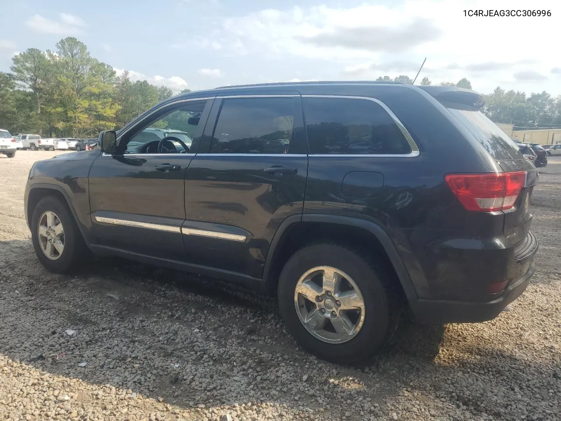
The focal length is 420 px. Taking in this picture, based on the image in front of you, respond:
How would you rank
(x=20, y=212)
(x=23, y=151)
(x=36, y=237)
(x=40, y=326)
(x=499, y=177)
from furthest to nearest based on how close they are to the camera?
(x=23, y=151) → (x=20, y=212) → (x=36, y=237) → (x=40, y=326) → (x=499, y=177)

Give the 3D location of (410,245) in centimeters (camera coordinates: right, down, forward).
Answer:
(77, 21, 249)

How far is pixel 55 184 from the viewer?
427 cm

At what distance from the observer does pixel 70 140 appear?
167ft

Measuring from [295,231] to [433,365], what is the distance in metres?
1.32

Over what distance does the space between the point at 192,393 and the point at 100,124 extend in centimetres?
6539

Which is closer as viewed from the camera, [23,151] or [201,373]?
[201,373]

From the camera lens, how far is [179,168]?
3.45 meters

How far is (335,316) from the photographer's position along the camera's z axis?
281 cm

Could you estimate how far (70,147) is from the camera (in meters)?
48.7

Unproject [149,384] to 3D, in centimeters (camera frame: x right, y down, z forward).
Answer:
(-82, 109, 262)

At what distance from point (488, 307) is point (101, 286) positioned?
11.4 feet

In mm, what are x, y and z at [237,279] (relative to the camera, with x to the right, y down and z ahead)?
(-336, 542, 3279)

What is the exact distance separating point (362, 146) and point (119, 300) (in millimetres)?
2630

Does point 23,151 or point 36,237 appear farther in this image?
point 23,151

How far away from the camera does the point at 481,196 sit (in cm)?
236

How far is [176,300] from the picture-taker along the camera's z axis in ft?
12.7

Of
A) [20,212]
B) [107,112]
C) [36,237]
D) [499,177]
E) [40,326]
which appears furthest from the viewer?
[107,112]

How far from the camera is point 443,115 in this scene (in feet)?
8.51

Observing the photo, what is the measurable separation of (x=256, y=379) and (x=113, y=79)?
75281mm

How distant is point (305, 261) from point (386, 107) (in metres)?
1.15

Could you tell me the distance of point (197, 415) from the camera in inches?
92.5

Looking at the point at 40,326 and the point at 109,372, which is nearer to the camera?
the point at 109,372
